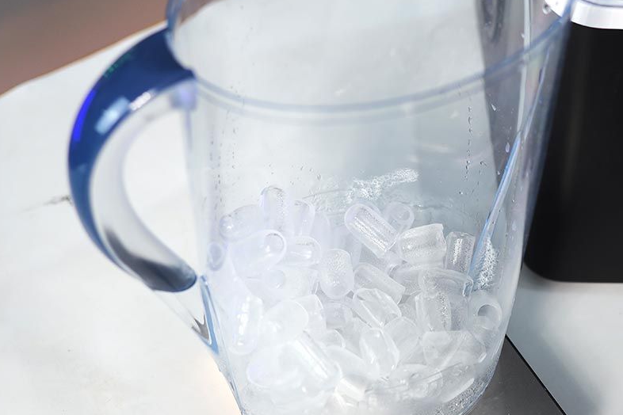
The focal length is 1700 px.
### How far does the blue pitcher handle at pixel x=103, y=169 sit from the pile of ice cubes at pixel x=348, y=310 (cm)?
16.1 cm

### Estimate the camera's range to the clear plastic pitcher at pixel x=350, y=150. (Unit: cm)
80.9 cm

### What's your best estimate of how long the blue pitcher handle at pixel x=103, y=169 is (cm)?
12.5 cm

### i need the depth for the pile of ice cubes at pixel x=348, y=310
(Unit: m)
0.824 m

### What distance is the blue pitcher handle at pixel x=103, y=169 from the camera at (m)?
0.711 m

